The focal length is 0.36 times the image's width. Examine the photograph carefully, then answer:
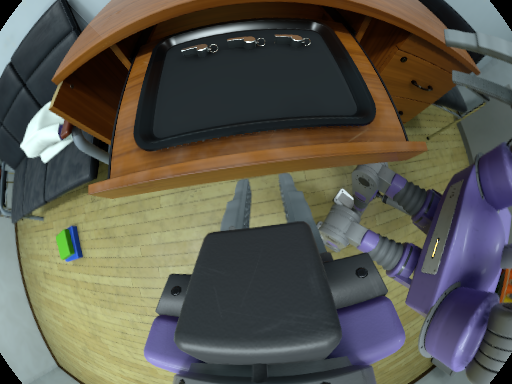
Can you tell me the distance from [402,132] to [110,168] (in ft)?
1.54

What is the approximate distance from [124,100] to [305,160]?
32.1 cm

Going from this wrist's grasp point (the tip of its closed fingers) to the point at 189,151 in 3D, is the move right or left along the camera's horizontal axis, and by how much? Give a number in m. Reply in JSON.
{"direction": "left", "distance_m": 0.093}

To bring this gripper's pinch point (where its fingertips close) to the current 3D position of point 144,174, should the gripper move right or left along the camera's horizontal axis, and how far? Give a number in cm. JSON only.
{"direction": "left", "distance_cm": 14.9}

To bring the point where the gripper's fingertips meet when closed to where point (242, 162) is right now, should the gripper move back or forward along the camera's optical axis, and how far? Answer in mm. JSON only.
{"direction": "forward", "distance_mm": 30}

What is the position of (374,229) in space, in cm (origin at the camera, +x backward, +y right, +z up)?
(-83.4, 64.6, -20.4)

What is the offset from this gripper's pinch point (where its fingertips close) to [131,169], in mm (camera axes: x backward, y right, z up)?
(-49, -187, 25)

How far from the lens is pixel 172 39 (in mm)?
240

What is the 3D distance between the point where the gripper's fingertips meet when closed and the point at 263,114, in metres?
0.11

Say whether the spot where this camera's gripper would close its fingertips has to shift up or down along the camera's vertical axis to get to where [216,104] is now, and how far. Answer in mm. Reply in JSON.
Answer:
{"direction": "up", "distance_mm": 112}

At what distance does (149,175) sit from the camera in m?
0.20

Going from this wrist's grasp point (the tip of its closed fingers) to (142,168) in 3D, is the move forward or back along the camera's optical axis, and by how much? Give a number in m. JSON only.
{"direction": "forward", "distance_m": 0.049}

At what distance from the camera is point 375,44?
31.6cm

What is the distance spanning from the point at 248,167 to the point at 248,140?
38 mm

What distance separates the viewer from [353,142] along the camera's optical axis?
0.655ft

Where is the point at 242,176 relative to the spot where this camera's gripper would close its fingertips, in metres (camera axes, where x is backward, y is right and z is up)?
(-0.077, -0.026, 0.014)

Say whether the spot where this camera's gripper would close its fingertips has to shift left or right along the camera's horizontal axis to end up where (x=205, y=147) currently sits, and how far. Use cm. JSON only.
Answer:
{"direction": "left", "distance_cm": 7.2}

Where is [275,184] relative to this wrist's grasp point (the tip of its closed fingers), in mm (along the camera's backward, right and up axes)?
(-711, 86, 29)

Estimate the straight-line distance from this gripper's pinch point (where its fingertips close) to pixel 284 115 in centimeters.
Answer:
10.9

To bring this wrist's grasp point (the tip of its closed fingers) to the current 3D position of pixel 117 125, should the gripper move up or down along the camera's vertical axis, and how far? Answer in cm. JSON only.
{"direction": "up", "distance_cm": 10.5}
